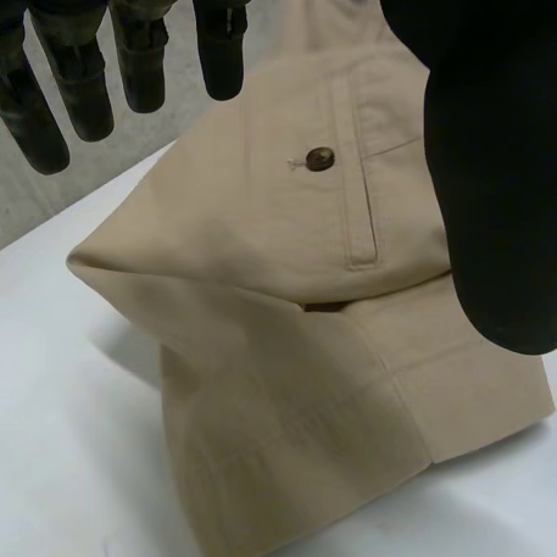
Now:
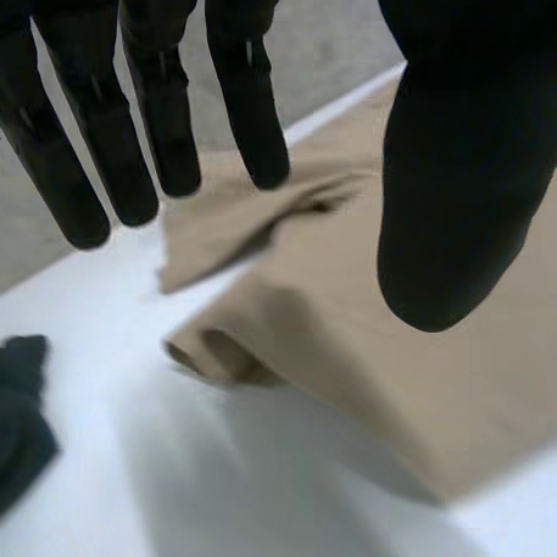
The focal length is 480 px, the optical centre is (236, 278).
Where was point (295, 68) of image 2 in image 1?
[123, 118]
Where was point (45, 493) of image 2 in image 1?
out of view
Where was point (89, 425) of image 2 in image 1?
out of view
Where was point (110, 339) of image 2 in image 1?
out of view
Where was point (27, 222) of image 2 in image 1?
out of view
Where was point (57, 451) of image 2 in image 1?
out of view
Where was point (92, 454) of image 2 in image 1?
out of view
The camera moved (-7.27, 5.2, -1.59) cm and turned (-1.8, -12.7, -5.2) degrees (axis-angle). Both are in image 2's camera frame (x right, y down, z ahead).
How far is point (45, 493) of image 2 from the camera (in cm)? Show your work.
In image 1: out of view, so can't triangulate
Depth by eye ≈ 24.0 cm
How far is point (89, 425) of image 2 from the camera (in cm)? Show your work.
In image 1: out of view, so can't triangulate
Depth by eye ≈ 26.9 cm
